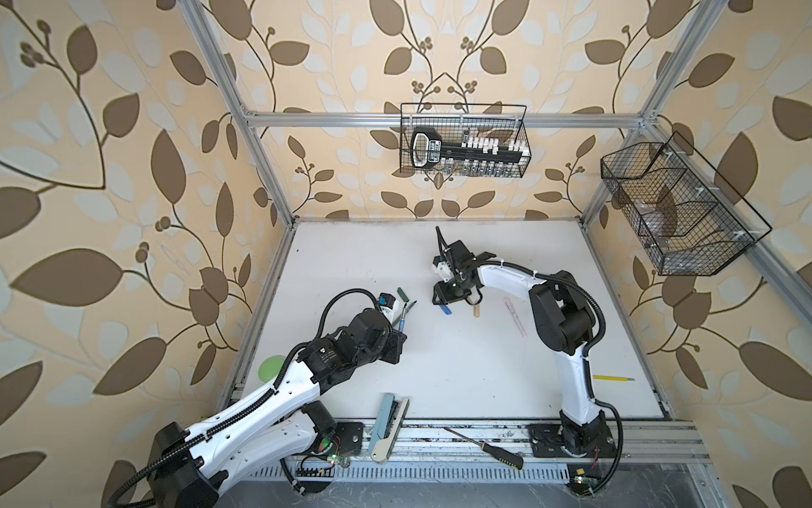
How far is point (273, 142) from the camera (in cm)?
101.2
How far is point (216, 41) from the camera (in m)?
0.798
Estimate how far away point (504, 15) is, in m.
0.746
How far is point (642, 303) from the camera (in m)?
0.960
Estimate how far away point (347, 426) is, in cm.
76.7
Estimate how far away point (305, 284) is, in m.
1.054
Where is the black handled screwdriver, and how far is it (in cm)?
(515, 461), 70.2 cm
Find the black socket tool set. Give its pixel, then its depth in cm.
(428, 149), 84.8 cm
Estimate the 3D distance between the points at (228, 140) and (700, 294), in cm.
131.7
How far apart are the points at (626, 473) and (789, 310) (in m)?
0.467
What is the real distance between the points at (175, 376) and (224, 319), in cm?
19.9
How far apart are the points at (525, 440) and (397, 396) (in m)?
0.330
